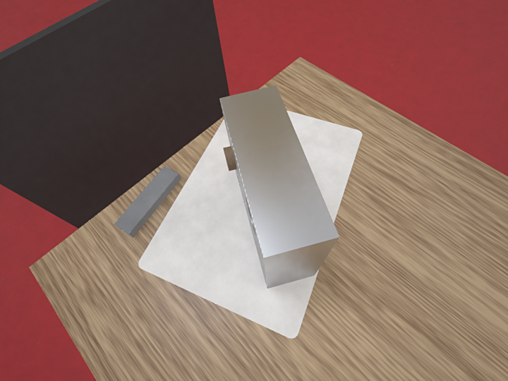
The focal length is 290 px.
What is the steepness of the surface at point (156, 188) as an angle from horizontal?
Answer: 0°
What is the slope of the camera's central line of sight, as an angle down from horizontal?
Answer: 62°
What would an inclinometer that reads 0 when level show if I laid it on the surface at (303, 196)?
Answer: 0°
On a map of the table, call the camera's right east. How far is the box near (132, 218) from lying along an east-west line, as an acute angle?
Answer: 58°
